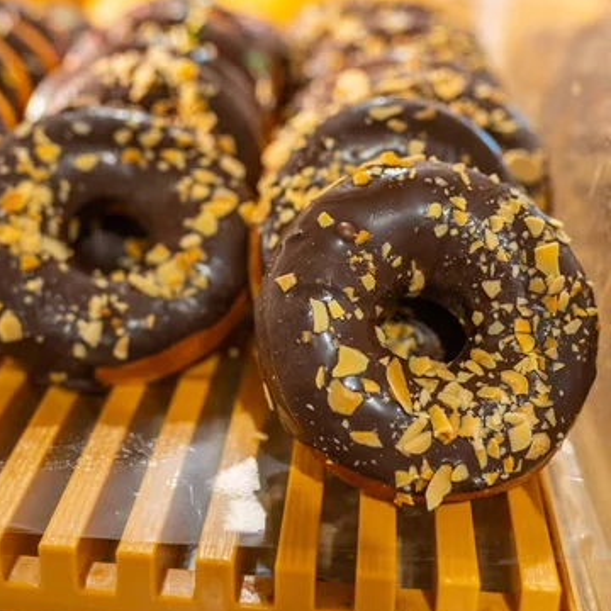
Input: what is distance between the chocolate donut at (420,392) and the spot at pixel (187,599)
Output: About 7.8 centimeters, straight-line.
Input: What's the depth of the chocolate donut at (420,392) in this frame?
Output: I'd say 35.1 centimeters.
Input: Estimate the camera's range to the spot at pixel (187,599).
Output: That's 35.0 centimeters.
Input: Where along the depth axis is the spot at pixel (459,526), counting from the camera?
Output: I'd estimate 36.3 centimeters.
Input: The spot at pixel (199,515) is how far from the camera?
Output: It's about 36.4 centimeters away.
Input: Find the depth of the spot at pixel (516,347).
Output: That's 35.8 centimeters.
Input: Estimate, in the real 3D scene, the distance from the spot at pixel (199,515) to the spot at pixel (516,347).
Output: I get 9.3 centimeters.
